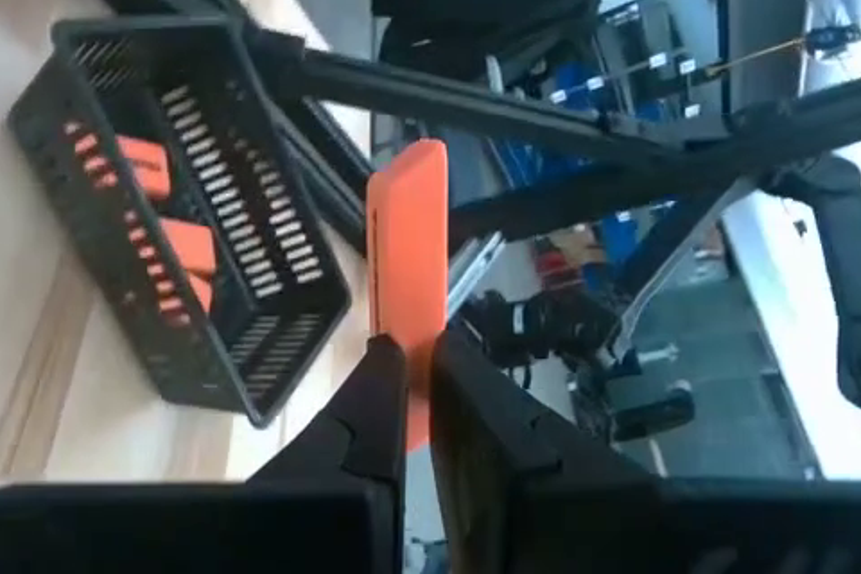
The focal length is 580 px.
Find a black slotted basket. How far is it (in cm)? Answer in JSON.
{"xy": [185, 63], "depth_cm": 26.4}
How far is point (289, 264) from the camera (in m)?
0.287
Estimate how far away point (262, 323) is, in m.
0.277
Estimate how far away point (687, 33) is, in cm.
418.2
